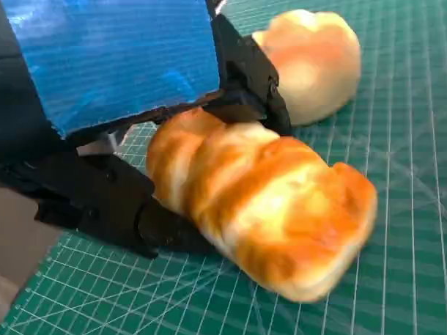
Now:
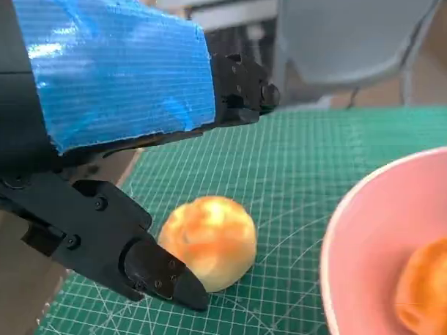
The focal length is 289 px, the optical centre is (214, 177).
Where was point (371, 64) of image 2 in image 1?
out of view
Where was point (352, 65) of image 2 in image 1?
out of view
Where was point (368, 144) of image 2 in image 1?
out of view
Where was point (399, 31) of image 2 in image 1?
out of view
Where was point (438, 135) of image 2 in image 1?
out of view
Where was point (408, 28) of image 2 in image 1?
out of view
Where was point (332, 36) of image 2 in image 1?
out of view
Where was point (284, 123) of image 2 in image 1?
out of view
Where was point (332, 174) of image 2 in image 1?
out of view
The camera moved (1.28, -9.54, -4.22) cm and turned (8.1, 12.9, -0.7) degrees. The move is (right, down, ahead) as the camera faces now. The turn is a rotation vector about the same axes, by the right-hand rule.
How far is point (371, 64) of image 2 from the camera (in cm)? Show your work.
Match in image 1: out of view, so can't triangulate
Estimated depth ~ 80.0 cm
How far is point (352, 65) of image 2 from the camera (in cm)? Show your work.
Match in image 1: out of view, so can't triangulate
Estimated depth ~ 80.8 cm
